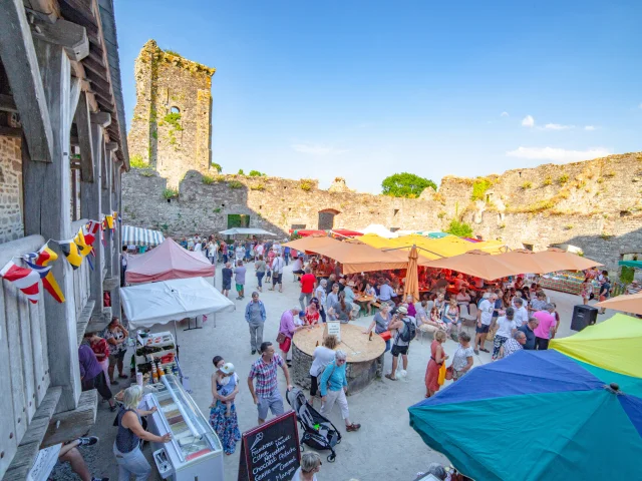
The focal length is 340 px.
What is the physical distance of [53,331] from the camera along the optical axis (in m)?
2.69

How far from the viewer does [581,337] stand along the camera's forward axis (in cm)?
479

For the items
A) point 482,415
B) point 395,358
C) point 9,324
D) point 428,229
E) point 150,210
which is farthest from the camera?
point 428,229

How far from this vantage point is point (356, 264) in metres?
9.06

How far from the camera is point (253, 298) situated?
6.96 m

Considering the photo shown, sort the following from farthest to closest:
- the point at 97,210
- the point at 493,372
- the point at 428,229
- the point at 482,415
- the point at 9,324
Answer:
the point at 428,229 → the point at 97,210 → the point at 493,372 → the point at 482,415 → the point at 9,324

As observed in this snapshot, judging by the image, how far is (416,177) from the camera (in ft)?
190

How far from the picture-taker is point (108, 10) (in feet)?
9.35

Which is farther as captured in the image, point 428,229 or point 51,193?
point 428,229

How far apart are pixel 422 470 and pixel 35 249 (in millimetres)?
4750

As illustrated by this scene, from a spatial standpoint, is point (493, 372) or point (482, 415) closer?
point (482, 415)

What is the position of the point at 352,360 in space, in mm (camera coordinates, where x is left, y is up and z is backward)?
(-531, -2016, -5656)

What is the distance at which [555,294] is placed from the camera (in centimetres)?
1430

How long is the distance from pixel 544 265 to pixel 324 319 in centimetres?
705

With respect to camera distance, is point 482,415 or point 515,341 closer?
point 482,415

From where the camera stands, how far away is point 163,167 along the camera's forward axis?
22.0 metres

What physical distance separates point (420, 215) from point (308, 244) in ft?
51.9

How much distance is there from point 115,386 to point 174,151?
19184 mm

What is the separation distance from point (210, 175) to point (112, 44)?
51.8 feet

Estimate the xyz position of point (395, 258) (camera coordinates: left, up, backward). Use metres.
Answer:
(-2.26, -0.53, -10.15)

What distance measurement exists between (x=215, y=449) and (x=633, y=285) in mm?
16627

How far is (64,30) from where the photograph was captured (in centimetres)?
242

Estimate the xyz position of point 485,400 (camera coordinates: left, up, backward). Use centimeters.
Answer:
(-144, -140, -295)
